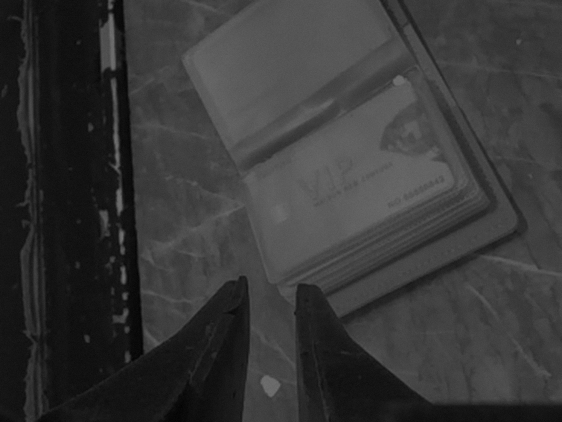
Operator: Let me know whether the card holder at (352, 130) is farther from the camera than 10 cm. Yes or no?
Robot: yes
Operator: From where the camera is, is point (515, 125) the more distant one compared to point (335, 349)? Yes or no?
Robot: yes
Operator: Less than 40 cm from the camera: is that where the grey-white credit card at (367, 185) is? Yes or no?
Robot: yes
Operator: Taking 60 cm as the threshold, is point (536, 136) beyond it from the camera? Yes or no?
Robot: no
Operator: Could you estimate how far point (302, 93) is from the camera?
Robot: about 30.2 cm
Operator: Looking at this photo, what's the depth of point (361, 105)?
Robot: about 28.6 cm
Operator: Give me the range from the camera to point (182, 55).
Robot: about 35.4 cm
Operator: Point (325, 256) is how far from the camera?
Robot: about 27.7 cm
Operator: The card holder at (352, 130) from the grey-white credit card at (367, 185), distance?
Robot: about 2.7 cm
